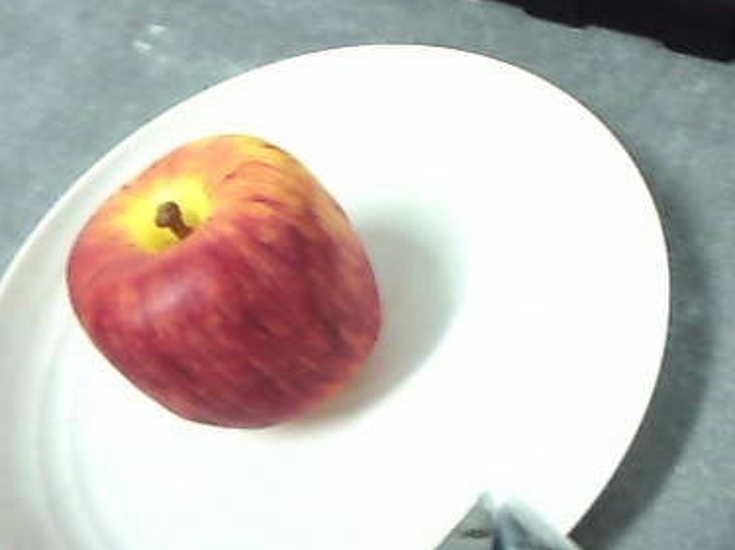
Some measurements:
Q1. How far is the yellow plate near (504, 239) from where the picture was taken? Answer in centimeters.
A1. 27 centimeters.

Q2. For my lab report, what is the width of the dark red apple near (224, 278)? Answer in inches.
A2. Approximately 3 inches.

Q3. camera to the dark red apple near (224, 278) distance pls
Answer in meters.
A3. 0.20 meters from the camera.

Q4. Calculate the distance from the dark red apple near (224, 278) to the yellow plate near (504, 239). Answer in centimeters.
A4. Looks like 10 centimeters.

